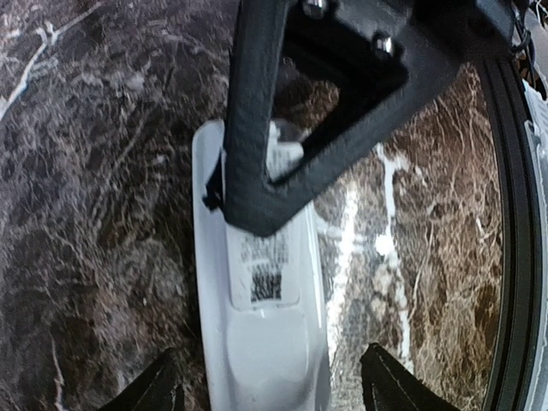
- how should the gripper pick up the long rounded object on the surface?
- close the jaws gently around its sides and lift slowly so it doesn't slip or get squashed.
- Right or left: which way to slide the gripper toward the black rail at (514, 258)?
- right
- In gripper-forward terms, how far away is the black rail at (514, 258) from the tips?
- approx. 6.1 centimetres
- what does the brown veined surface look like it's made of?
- marble or a marble-look material
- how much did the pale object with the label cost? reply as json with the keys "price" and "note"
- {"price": null, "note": "can't tell the price from the photo"}
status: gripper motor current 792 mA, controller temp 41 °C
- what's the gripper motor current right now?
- the gripper motor current is 792 mA.
